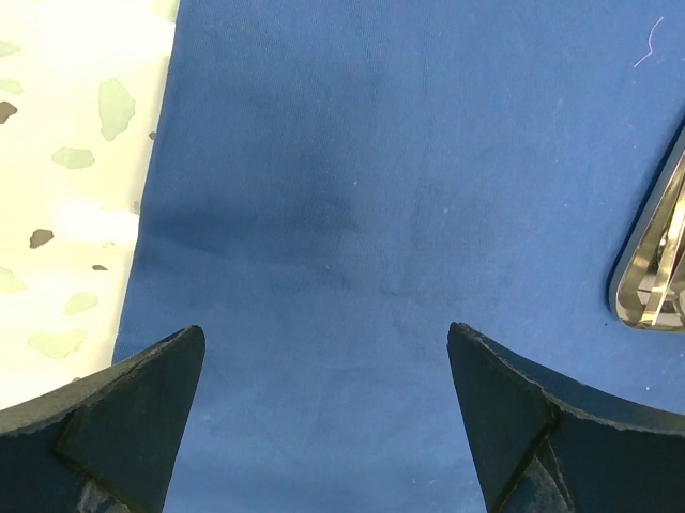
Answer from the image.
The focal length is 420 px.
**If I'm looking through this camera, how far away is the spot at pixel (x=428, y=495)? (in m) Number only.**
0.279

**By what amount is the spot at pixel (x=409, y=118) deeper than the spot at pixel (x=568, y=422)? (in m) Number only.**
0.109

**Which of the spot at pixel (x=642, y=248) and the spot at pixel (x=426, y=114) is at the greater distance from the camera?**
spot at pixel (x=642, y=248)

